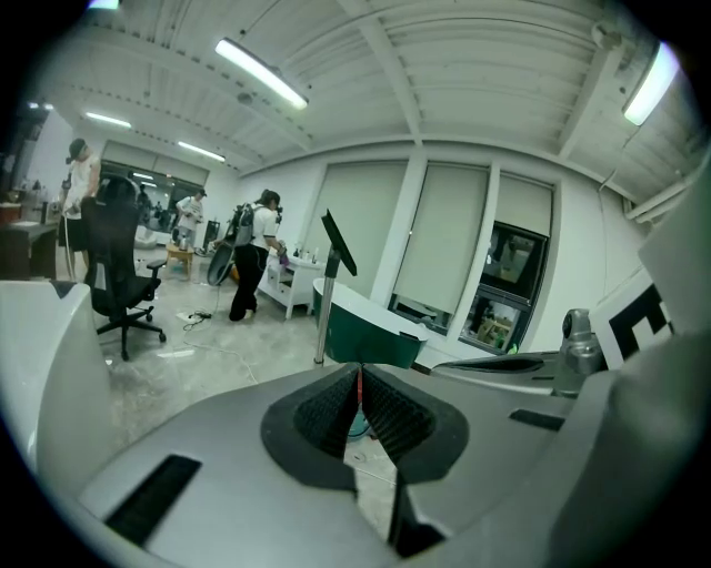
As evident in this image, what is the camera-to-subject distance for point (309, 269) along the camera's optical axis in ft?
7.197

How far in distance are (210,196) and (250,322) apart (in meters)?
4.548

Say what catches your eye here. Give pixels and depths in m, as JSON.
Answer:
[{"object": "wand", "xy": [322, 322], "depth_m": 0.549}]

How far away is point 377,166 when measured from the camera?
2.294 m

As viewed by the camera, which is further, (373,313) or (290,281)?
(290,281)

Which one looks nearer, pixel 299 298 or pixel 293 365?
pixel 293 365

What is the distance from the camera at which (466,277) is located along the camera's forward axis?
1.711 metres

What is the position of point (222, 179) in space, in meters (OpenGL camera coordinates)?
(-3.952, 2.989, -3.673)

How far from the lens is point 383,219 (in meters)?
2.224

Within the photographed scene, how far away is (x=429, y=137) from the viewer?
1.588 metres

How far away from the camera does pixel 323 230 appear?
270.1 centimetres

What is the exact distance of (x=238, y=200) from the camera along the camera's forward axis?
4.231 metres

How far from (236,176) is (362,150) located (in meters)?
4.306

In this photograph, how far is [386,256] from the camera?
203.2 centimetres

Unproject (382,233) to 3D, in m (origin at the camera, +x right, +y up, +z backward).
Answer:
(0.336, 0.649, -2.226)

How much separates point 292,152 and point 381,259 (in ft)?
9.915

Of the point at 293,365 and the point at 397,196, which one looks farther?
the point at 397,196

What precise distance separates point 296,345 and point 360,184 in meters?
2.421
